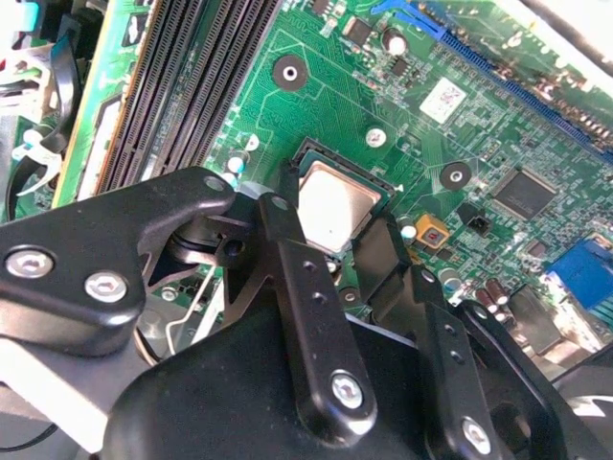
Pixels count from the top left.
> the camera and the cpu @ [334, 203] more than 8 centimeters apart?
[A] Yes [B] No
A
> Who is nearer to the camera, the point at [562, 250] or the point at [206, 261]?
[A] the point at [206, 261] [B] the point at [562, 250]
A
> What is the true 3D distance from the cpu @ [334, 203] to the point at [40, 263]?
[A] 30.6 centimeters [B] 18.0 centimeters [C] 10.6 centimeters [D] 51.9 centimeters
C
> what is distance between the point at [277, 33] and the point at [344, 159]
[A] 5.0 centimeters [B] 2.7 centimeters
A
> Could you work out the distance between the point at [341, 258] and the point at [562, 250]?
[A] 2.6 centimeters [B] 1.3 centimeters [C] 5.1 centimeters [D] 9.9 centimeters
D
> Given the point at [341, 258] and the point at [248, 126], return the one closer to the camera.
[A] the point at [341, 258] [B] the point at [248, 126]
B
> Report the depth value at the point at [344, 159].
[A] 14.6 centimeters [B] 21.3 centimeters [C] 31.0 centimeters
A
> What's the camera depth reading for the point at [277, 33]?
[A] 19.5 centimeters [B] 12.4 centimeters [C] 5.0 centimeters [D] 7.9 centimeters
B
